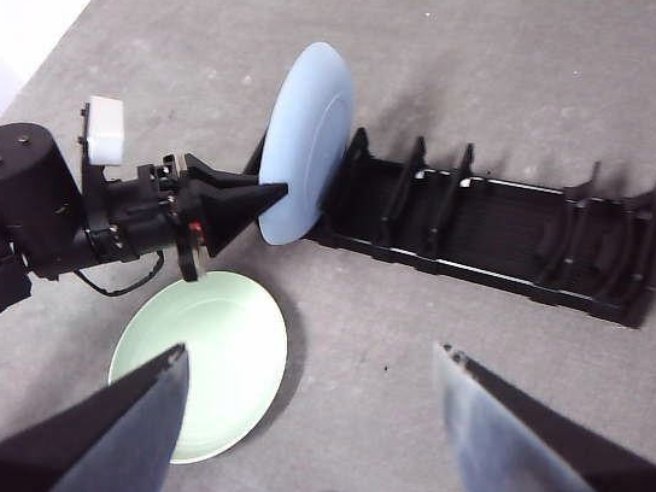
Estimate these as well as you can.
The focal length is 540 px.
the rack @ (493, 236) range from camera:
54.7cm
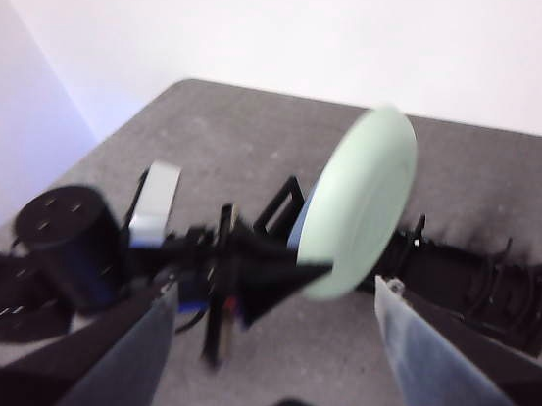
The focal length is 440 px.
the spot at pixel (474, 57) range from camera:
74.9cm
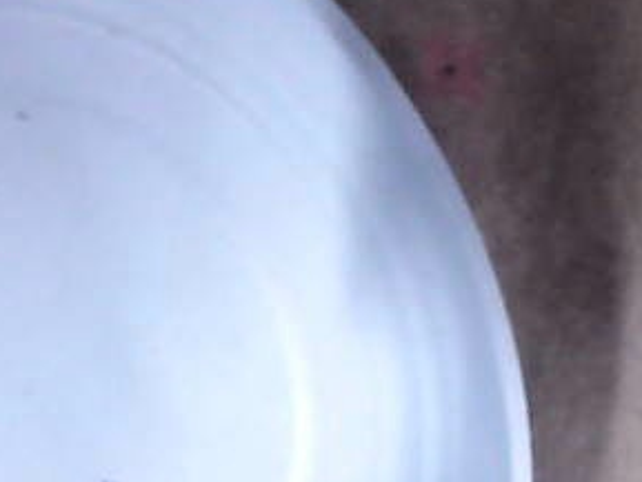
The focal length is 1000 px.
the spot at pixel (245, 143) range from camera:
18.2cm
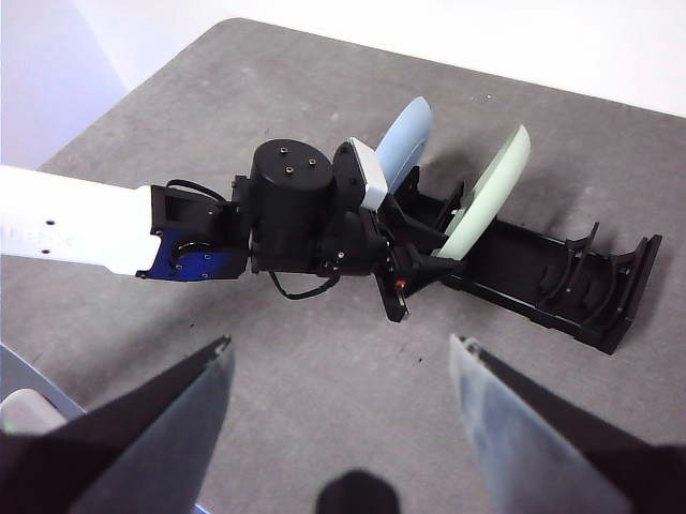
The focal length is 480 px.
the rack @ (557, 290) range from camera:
56.9cm
